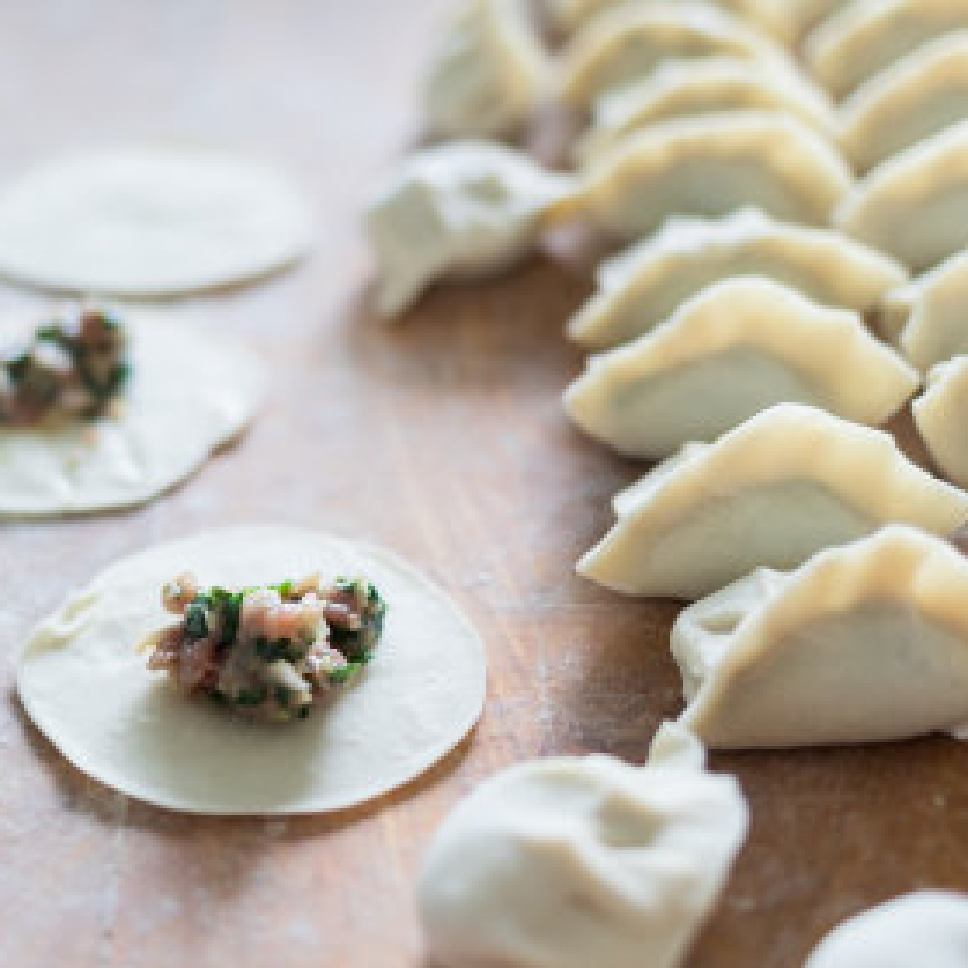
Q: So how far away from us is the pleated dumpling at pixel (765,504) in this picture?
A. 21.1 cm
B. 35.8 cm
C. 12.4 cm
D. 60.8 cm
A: D
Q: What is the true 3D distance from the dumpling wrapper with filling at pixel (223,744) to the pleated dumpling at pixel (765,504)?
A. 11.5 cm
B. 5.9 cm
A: A
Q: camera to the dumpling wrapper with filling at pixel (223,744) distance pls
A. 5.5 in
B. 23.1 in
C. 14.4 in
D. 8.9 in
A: B
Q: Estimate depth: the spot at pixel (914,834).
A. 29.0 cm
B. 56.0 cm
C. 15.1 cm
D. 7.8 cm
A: B
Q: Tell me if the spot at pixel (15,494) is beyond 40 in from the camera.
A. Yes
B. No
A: B
